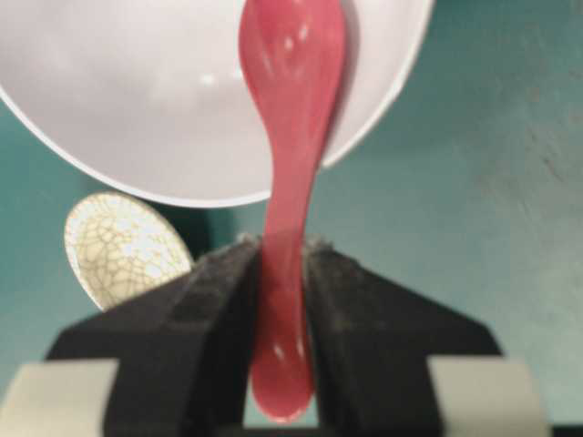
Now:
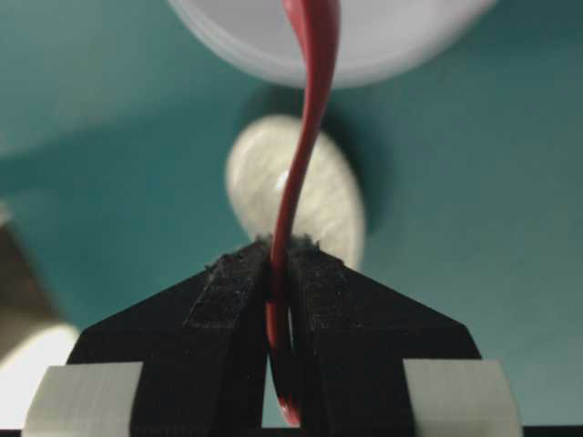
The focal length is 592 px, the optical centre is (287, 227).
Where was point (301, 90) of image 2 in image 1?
hidden
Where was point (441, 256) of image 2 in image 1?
hidden
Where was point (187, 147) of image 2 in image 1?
[17, 193]
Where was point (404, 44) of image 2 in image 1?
[242, 188]
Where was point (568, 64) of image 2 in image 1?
[411, 183]
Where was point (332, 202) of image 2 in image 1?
[176, 273]
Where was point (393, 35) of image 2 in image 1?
[234, 164]
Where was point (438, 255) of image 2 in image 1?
hidden
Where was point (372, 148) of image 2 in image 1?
[218, 227]
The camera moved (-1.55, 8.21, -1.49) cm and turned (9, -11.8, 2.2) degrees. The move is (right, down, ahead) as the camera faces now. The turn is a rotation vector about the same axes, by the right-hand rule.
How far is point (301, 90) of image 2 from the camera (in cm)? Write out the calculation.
Match in image 1: hidden, so can't triangulate
Estimated depth ≈ 29.5 cm
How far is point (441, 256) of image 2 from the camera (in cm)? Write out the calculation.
Match in image 1: hidden, so can't triangulate
Estimated depth ≈ 29.3 cm
